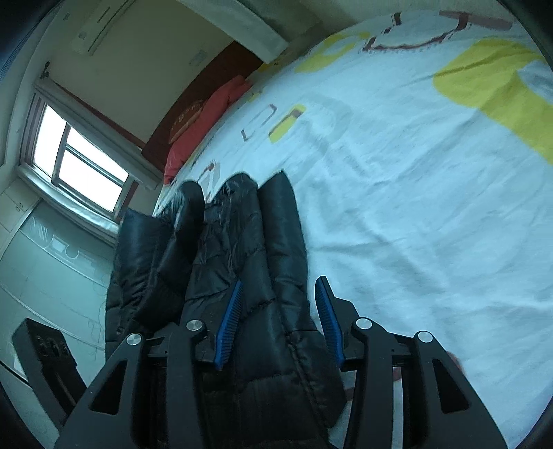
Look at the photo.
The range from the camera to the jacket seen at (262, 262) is 0.136 m.
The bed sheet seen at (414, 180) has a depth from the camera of 0.118 m.
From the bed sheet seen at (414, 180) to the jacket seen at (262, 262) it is 0.116 m.
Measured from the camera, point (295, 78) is 0.433 m away.
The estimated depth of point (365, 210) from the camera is 0.140 m.
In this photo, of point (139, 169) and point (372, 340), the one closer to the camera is point (372, 340).
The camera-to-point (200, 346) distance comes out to 0.067 m.
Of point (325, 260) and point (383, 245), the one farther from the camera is point (325, 260).
